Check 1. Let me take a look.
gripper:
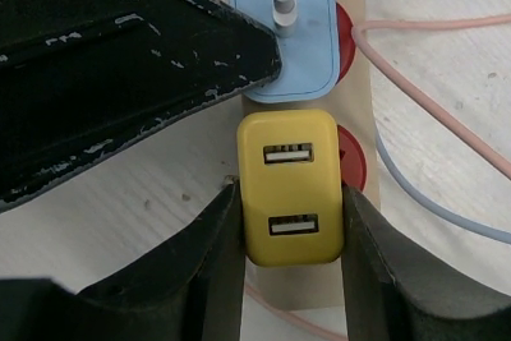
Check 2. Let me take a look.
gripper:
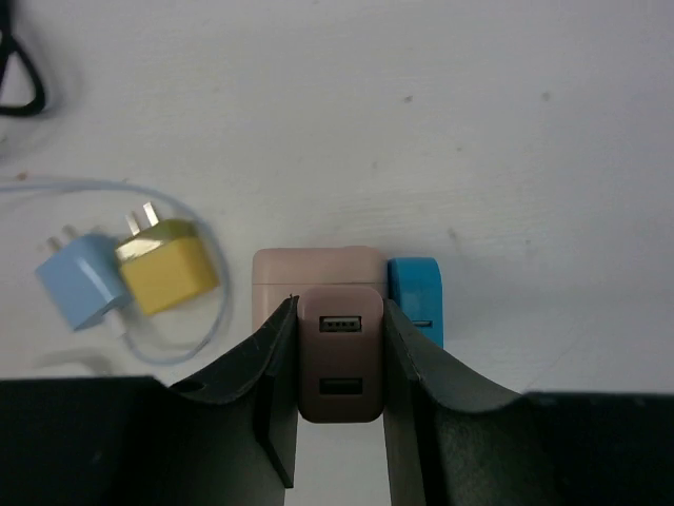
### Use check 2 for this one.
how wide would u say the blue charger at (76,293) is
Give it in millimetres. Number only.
41

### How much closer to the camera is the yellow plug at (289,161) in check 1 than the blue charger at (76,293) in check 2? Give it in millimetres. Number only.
105

